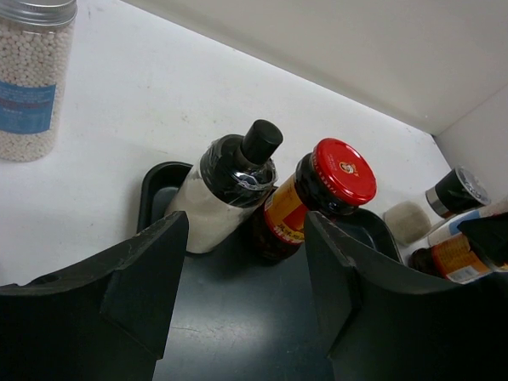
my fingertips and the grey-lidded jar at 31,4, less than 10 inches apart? Yes.
